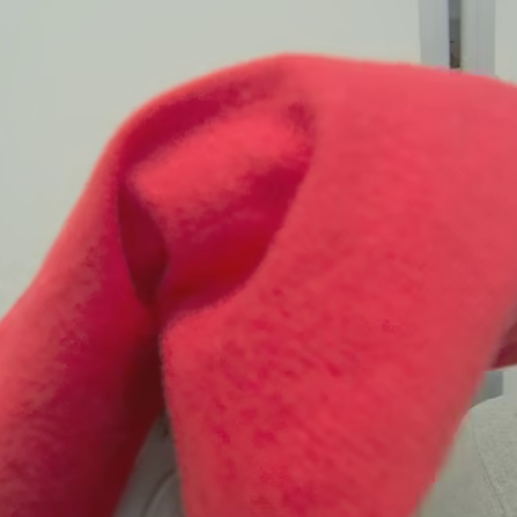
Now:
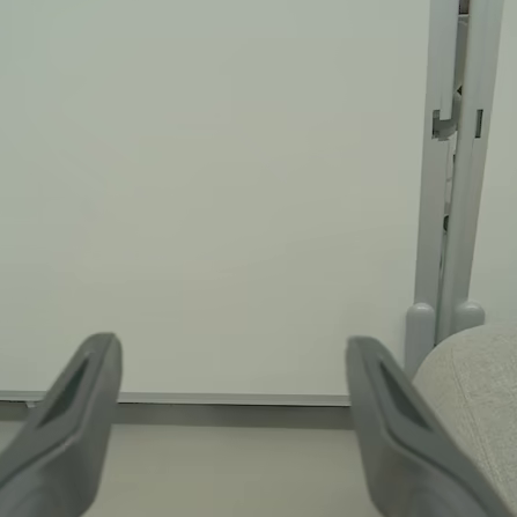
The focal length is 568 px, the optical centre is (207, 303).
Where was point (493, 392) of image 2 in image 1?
out of view
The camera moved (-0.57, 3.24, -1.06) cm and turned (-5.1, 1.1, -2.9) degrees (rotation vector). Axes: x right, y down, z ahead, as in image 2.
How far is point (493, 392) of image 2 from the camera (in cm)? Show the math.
In image 1: out of view, so can't triangulate
Estimated depth ≈ 43.3 cm
